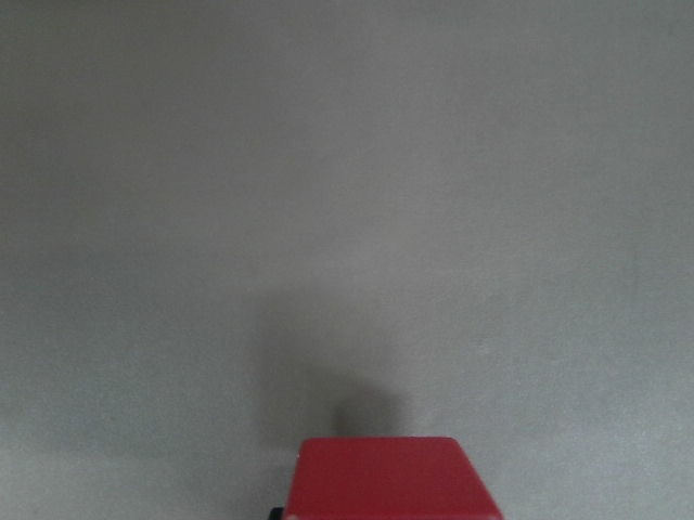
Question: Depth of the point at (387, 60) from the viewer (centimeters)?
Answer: The range from the camera to the point at (387, 60) is 17.2 cm.

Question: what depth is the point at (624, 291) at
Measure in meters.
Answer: From where the picture was taken, the point at (624, 291) is about 0.183 m away.

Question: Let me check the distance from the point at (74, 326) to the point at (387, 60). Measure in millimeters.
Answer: Going straight from the point at (74, 326) to the point at (387, 60) covers 137 mm.

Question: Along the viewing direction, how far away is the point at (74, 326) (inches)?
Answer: The depth of the point at (74, 326) is 6.5 in.

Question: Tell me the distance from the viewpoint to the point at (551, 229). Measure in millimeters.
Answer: The depth of the point at (551, 229) is 179 mm.

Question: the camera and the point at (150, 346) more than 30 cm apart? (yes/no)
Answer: no

